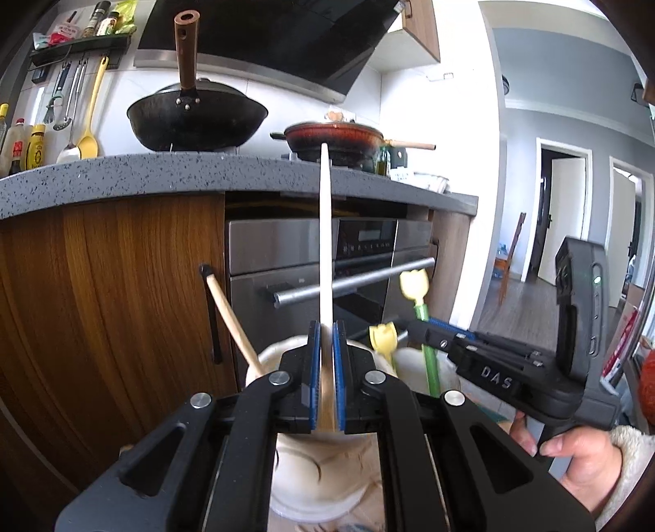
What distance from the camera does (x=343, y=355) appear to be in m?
0.09

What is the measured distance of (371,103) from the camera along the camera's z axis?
3.779 feet

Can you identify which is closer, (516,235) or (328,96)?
(328,96)

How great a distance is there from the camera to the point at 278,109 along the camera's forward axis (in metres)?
0.84

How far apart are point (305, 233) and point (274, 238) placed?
0.184 ft

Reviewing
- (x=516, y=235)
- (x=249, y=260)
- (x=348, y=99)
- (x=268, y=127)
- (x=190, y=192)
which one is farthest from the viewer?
(x=516, y=235)

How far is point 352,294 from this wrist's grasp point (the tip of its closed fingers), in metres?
0.40

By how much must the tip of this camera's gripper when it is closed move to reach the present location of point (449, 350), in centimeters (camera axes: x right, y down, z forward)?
(8.7, 2.2, 2.3)

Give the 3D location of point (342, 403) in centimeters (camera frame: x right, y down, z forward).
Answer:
(0.6, 4.2, 7.0)

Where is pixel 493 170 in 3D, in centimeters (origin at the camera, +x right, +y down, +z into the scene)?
(72.5, -42.2, 83.6)

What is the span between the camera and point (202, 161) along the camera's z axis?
0.23 metres

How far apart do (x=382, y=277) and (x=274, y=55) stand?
2.803 feet

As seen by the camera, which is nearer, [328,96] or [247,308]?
[247,308]

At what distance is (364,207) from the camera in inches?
24.53

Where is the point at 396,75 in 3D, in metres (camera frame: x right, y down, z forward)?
(0.407, -1.085, 1.064)

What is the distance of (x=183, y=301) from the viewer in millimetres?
289

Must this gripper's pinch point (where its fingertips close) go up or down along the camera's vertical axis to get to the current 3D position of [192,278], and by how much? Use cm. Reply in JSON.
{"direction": "up", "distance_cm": 2.2}

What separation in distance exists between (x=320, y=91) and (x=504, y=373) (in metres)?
1.12

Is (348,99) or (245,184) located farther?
(348,99)

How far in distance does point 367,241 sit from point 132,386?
1.626ft

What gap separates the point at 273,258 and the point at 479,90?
118.2 cm

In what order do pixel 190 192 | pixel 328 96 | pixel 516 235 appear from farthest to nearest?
pixel 516 235, pixel 328 96, pixel 190 192

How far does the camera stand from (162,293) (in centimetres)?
26.7

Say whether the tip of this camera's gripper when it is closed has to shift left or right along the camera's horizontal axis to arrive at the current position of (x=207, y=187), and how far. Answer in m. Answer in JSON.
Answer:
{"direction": "left", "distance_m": 0.129}

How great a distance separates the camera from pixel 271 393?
0.224 ft

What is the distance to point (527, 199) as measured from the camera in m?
2.44

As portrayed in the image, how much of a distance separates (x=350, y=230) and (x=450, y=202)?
43.5 centimetres
